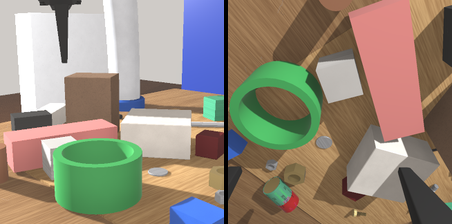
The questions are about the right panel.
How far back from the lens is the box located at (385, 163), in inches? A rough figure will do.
That's 10 inches.
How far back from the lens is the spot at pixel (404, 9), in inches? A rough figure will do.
That's 6 inches.
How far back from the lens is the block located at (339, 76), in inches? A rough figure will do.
That's 7 inches.
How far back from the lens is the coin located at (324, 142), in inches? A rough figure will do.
That's 11 inches.
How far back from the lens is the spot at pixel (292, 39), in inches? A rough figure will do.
That's 8 inches.
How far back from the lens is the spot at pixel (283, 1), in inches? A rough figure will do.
That's 8 inches.
